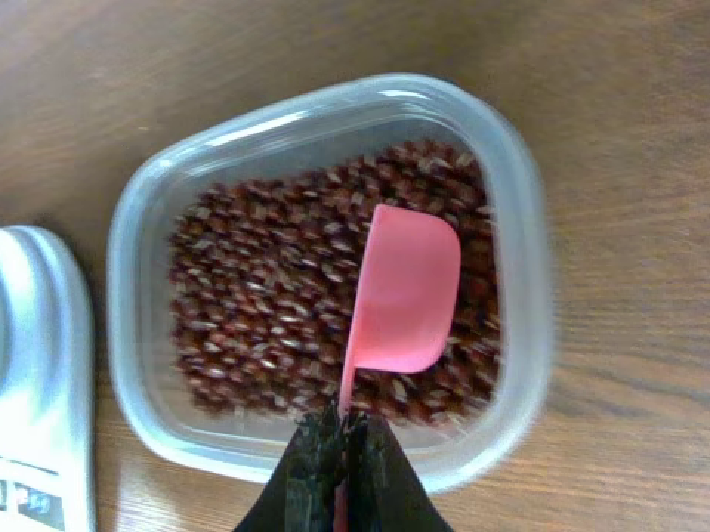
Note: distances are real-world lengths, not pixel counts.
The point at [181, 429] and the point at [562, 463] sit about 0.141 m from each other.
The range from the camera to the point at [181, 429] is 0.178 m.
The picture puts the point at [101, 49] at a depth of 0.341 m.
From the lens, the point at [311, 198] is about 0.178 m away.
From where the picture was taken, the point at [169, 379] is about 0.193 m away.
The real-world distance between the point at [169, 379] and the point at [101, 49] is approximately 0.272 m.
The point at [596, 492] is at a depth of 0.168 m.
